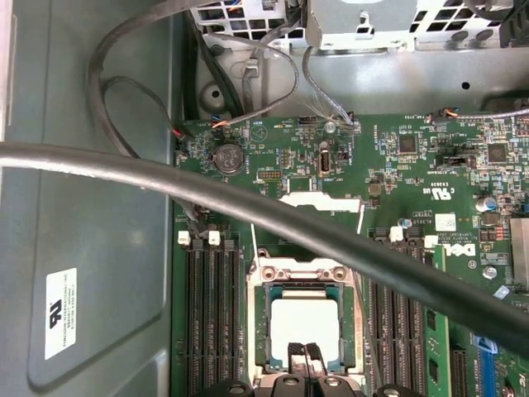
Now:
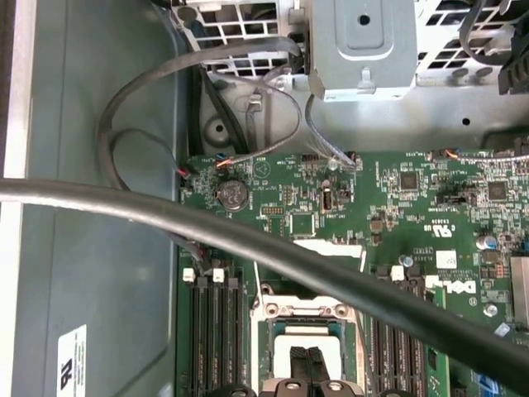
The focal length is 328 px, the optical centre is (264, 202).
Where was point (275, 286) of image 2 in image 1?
[272, 250]
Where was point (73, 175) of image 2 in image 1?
[62, 111]
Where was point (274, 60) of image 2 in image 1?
[270, 21]
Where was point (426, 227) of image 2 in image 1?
[425, 190]
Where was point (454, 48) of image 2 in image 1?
[454, 6]
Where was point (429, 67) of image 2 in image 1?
[428, 29]
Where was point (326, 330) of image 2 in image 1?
[323, 293]
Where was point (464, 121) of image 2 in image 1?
[464, 85]
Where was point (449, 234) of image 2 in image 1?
[448, 197]
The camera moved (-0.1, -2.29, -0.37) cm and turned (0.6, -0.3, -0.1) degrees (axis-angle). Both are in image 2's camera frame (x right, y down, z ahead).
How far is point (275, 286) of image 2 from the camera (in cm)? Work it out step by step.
Same point in image 1: (272, 250)
Lens distortion: small
Without the rotation = (272, 250) rotated by (-0.6, 0.3, 0.1) degrees = (274, 254)
Shift in y = 254 − 286 = -32 px
Pixels from centre = 254 − 202 = 52 px
Depth = (focal length × move down − pixels from centre × move ahead) ÷ shift = (328 × (-2.29) − 52 × (-0.37)) ÷ (-32) = (-751.12 − (-19.24)) ÷ (-32) = -731.88 ÷ (-32) = 22.9 cm
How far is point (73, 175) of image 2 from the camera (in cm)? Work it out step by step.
Same point in image 1: (62, 111)
Lens distortion: small
Without the rotation = (62, 111) rotated by (-0.6, 0.3, 0.1) degrees = (65, 115)
Shift in y = 115 − 175 = -60 px
Pixels from centre = 115 − 202 = -87 px
Depth = (focal length × move down − pixels from centre × move ahead) ÷ shift = (328 × (-2.29) − (-87) × (-0.37)) ÷ (-60) = (-751.12 − 32.19) ÷ (-60) = -783.31 ÷ (-60) = 13.1 cm
